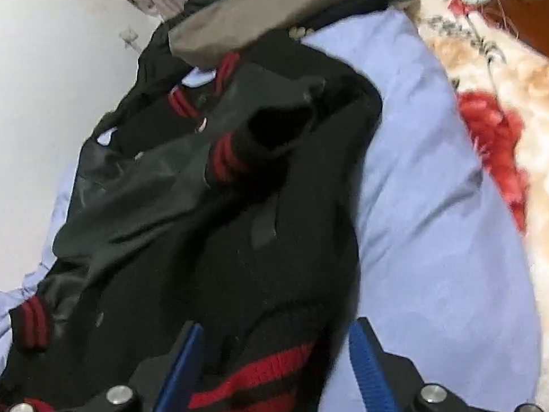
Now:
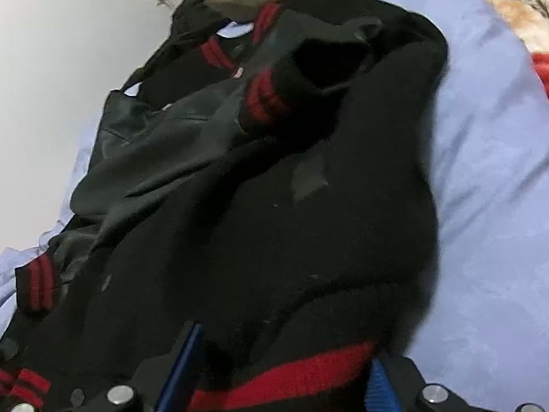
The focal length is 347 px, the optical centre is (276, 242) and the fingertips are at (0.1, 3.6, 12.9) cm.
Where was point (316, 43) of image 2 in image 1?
[268, 111]
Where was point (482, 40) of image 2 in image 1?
[412, 92]
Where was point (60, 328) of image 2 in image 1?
[59, 361]
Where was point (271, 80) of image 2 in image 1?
[231, 145]
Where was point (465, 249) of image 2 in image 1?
[378, 276]
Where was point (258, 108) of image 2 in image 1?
[221, 168]
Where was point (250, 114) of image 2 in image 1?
[214, 173]
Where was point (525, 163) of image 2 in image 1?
[426, 207]
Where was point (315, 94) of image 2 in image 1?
[266, 158]
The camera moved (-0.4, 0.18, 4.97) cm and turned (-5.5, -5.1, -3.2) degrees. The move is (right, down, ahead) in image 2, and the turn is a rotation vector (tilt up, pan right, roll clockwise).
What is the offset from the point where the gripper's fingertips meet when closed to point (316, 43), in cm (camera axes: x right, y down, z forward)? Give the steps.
Same point in image 1: (268, 111)
Lens distortion: too large to triangulate
Depth ~ 20.5 cm
Right of the camera ~ 2.7 cm
Down from the camera ~ -13.4 cm
From the fingertips = (right, down, depth) - fingertips = (2.7, -13.4, 20.5) - (0.1, 3.6, 12.9) = (2.6, -17.0, 7.6) cm
If I closed now, would that point be between the fingertips? no
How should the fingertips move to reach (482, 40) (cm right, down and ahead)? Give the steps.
Same point in image 1: (412, 92)
Lens distortion: too large to triangulate
Depth ~ 18.8 cm
Right of the camera ~ 15.1 cm
Down from the camera ~ -14.8 cm
From the fingertips = (right, down, depth) - fingertips = (15.1, -14.8, 18.8) - (0.1, 3.6, 12.9) = (15.0, -18.4, 5.9) cm
If I closed now, would that point be between the fingertips? no
